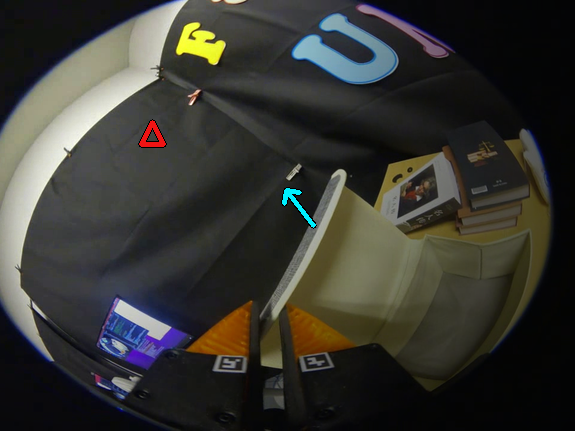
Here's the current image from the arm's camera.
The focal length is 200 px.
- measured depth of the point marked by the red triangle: 76.3 centimetres
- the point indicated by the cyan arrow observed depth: 94.0 centimetres
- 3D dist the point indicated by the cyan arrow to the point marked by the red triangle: 79.8 centimetres
